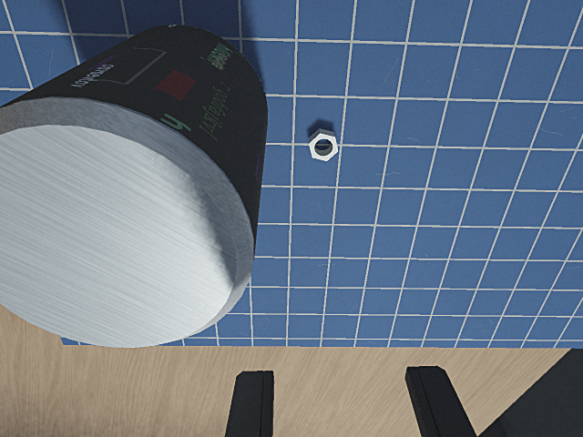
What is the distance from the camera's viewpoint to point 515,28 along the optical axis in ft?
0.561

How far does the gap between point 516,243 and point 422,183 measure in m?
0.074

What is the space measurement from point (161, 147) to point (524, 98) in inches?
6.95

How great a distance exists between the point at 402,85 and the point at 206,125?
118 millimetres

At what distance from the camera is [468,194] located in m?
0.216

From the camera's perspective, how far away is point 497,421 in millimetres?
1839

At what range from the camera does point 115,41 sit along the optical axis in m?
0.172

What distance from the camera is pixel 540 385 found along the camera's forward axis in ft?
5.946

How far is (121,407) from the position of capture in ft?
1.047

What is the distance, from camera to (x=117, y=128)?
80mm

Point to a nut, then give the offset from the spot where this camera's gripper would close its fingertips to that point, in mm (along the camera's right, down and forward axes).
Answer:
(326, 152), offset (6, -70, 101)

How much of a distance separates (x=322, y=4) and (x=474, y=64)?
73mm

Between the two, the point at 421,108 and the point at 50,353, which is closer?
the point at 421,108

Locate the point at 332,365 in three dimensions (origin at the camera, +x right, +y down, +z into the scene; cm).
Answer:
(3.0, 10.8, 29.4)

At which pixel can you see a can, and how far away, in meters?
[133, 190], 0.086 meters

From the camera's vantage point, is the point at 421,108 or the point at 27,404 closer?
the point at 421,108

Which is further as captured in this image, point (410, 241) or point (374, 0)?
point (410, 241)

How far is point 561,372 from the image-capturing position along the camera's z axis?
5.784 ft

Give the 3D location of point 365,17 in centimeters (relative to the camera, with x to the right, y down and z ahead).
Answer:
(3.1, -8.4, 16.8)
